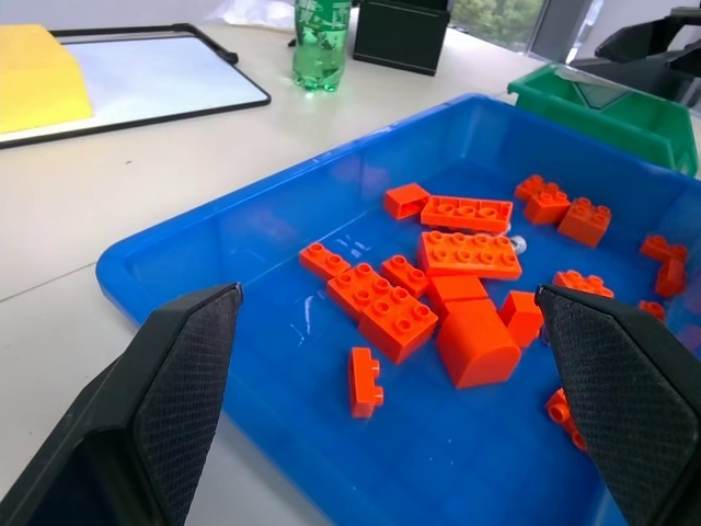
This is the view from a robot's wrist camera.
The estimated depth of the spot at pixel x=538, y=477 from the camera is 19.1 centimetres.
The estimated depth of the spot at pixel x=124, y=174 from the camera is 32.6 centimetres.
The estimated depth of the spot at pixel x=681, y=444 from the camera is 5.9 centimetres.
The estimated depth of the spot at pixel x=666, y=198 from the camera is 32.6 centimetres.
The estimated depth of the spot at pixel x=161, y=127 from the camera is 38.6 centimetres.
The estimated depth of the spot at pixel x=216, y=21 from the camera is 63.0 centimetres.
